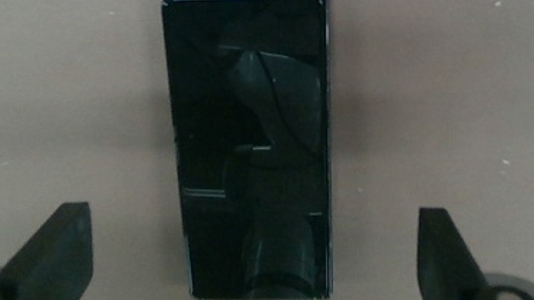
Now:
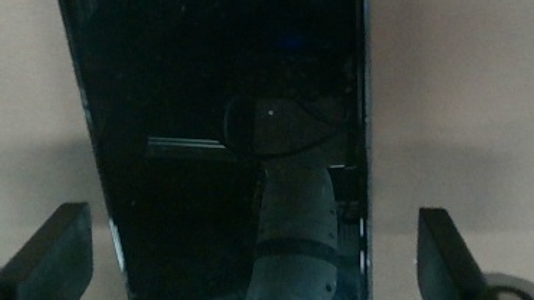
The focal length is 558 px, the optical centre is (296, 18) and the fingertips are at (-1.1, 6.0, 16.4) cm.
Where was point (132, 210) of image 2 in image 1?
[190, 141]
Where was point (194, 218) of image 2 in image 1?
[227, 147]
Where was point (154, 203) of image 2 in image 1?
[204, 135]
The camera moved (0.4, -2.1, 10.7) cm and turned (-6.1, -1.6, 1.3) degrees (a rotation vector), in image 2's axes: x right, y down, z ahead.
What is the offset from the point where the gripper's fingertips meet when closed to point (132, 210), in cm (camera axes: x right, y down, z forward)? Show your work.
In image 1: (190, 141)
Lens distortion: small
Without the rotation = (190, 141) rotated by (6.1, 1.6, -1.3) degrees = (210, 82)
Shift in y = 82 - 210 = -128 px
Pixels from centre = 82 - 18 = 64 px
Depth = (focal length * move down - pixels from centre * move ahead) / shift = (558 * (-2.1) - 64 * 10.7) / (-128) = (-1171.8 - 684.8) / (-128) = -1856.6 / (-128) = 14.5 cm
Right of the camera = (x - centre x) * depth / focal length = (132 - 296) * 14.5 / 558 = -4.3 cm
Down from the camera = (y - centre y) * depth / focal length = (210 - 18) * 14.5 / 558 = 5.0 cm
Offset = (right, down, depth) - fingertips = (-4.3, 5.0, 14.5) - (-1.1, 6.0, 16.4) = (-3.2, -1.0, -1.9) cm
Would the fingertips close on that exact spot? maybe
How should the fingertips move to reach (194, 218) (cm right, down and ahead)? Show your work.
In image 1: (227, 147)
Lens distortion: small
Without the rotation = (227, 147) rotated by (6.1, 1.6, -1.3) degrees = (246, 87)
Shift in y = 87 - 218 = -131 px
Pixels from centre = 87 - 18 = 69 px
Depth = (focal length * move down - pixels from centre * move ahead) / shift = (558 * (-2.1) - 69 * 10.7) / (-131) = (-1171.8 - 738.3) / (-131) = -1910.1 / (-131) = 14.6 cm
Right of the camera = (x - centre x) * depth / focal length = (194 - 296) * 14.6 / 558 = -2.7 cm
Down from the camera = (y - centre y) * depth / focal length = (218 - 18) * 14.6 / 558 = 5.2 cm
Offset = (right, down, depth) - fingertips = (-2.7, 5.2, 14.6) - (-1.1, 6.0, 16.4) = (-1.6, -0.8, -1.8) cm
Would the fingertips close on that exact spot? yes
